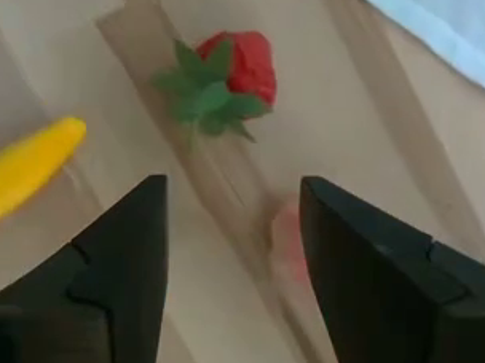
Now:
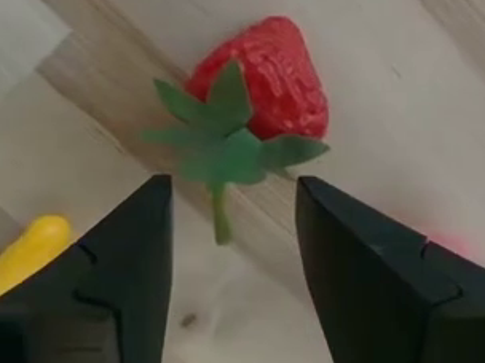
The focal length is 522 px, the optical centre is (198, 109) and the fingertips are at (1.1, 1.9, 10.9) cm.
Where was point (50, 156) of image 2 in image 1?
[86, 80]
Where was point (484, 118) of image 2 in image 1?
[376, 147]
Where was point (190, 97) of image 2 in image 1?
[196, 55]
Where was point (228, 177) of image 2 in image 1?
[201, 115]
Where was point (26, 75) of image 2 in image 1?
[87, 23]
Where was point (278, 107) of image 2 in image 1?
[248, 75]
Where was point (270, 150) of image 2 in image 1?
[235, 101]
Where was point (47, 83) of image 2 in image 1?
[99, 32]
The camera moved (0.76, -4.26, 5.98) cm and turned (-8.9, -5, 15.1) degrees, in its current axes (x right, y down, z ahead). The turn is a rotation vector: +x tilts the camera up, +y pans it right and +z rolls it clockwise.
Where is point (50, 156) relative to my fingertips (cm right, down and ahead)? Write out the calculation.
Same point in image 1: (86, 80)
Lens distortion: small
With the camera's turn undone = (86, 80) rotated by (8.9, 5, -15.1) degrees = (117, 24)
Shift in y = 24 - 156 = -132 px
Pixels from centre = 24 - 109 = -85 px
Depth = (focal length * move down - pixels from centre * move ahead) / shift = (522 * (-4.26) - (-85) * 5.98) / (-132) = (-2223.72 - (-508.3)) / (-132) = -1715.42 / (-132) = 13.0 cm
Right of the camera = (x - centre x) * depth / focal length = (50 - 198) * 13.0 / 522 = -3.7 cm
Down from the camera = (y - centre y) * depth / focal length = (156 - 109) * 13.0 / 522 = 1.2 cm
Offset = (right, down, depth) - fingertips = (-3.7, 1.2, 13.0) - (1.1, 1.9, 10.9) = (-4.8, -0.7, 2.1) cm
If I closed now, would that point be between the fingertips? no
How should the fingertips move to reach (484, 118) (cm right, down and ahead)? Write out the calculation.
Same point in image 1: (376, 147)
Lens distortion: small
With the camera's turn undone = (376, 147) rotated by (8.9, 5, -15.1) degrees = (423, 11)
Shift in y = 11 - 118 = -107 px
Pixels from centre = 11 - 109 = -98 px
Depth = (focal length * move down - pixels from centre * move ahead) / shift = (522 * (-4.26) - (-98) * 5.98) / (-107) = (-2223.72 - (-586.04)) / (-107) = -1637.68 / (-107) = 15.3 cm
Right of the camera = (x - centre x) * depth / focal length = (484 - 198) * 15.3 / 522 = 8.4 cm
Down from the camera = (y - centre y) * depth / focal length = (118 - 109) * 15.3 / 522 = 0.3 cm
Offset = (right, down, depth) - fingertips = (8.4, 0.3, 15.3) - (1.1, 1.9, 10.9) = (7.3, -1.6, 4.4) cm
If I closed now, would that point be between the fingertips? no
